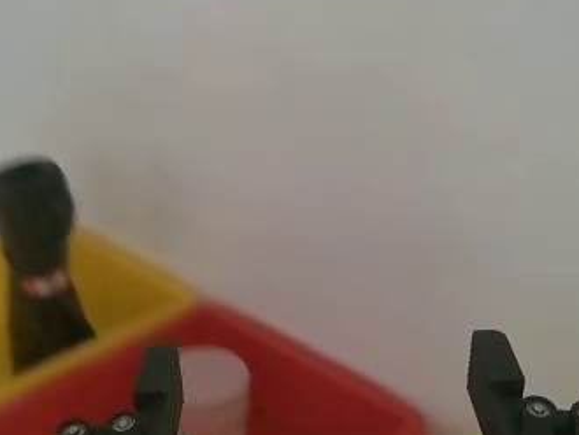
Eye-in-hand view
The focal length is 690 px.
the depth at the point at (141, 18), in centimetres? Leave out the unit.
46.0
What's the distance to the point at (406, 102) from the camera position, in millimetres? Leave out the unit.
349
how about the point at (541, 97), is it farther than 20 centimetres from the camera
yes
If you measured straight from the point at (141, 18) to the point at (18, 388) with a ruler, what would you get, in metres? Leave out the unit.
0.246
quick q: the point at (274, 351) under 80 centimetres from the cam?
yes
